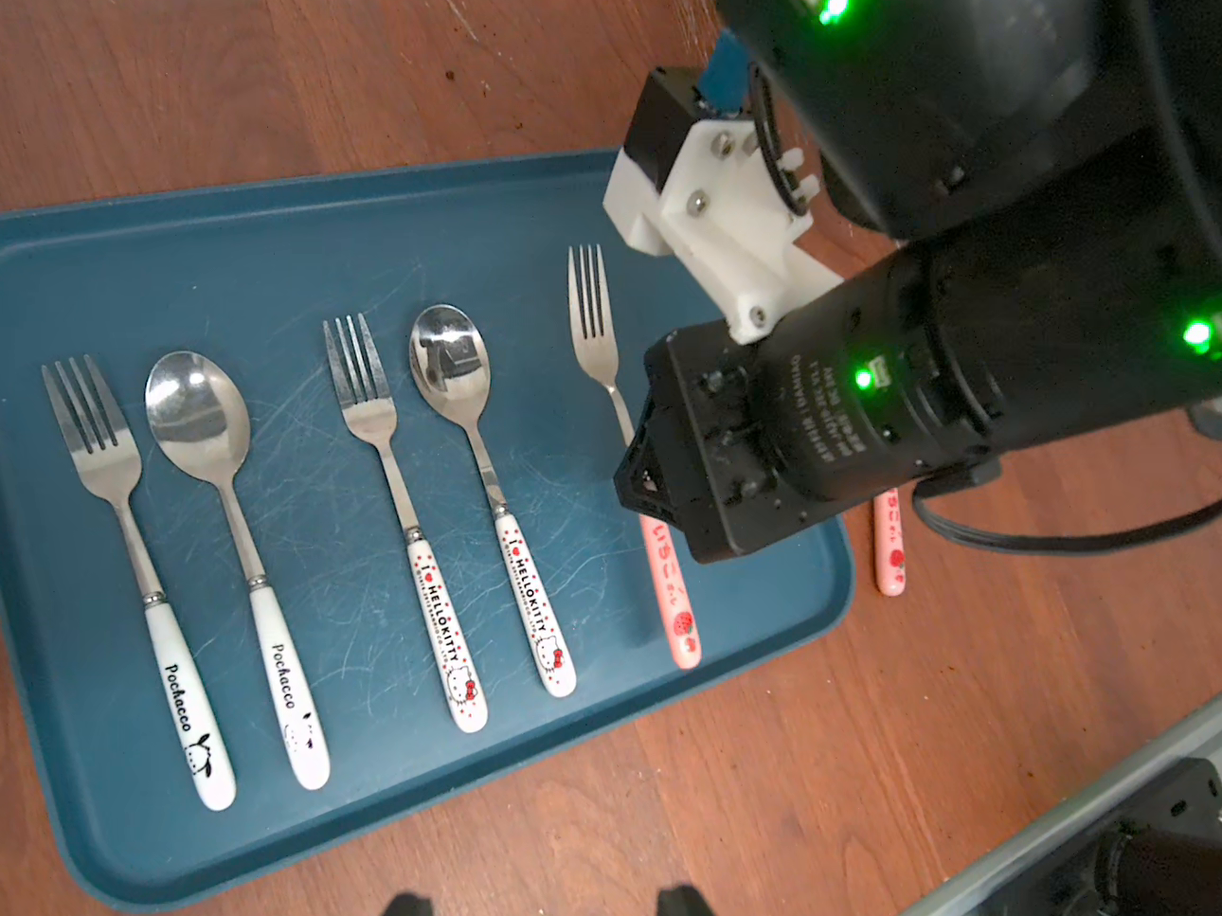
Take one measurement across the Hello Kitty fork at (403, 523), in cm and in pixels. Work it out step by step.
Physical span ~ 18.7 cm
Edge pixels: (339, 318), (470, 732)
Span in the image = sqrt((470 - 339)**2 + (732 - 318)**2) = 434 px
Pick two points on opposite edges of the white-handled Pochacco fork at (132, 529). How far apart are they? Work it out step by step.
Physical span ~ 18.1 cm
Edge pixels: (69, 359), (234, 799)
Span in the image = sqrt((234 - 69)**2 + (799 - 359)**2) = 470 px
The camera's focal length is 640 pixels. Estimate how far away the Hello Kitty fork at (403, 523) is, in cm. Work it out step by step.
Distance = focal length * physical span / span in the image = 640 * 18.7 / 434 = 27.6 cm
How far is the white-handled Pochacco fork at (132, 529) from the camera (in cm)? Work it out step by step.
Distance = focal length * physical span / span in the image = 640 * 18.1 / 470 = 24.6 cm
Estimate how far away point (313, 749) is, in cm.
25.1
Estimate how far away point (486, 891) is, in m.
0.280
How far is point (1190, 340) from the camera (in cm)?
12.3
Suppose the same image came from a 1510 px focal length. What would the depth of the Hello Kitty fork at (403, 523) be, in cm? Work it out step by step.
Distance = focal length * physical span / span in the image = 1510 * 18.7 / 434 = 65.1 cm
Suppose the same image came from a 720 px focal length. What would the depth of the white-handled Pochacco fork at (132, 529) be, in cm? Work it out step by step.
Distance = focal length * physical span / span in the image = 720 * 18.1 / 470 = 27.7 cm
